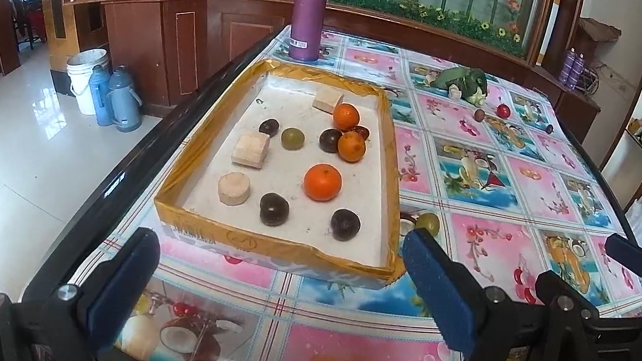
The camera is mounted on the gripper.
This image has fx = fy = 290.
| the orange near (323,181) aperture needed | 3.6 centimeters |
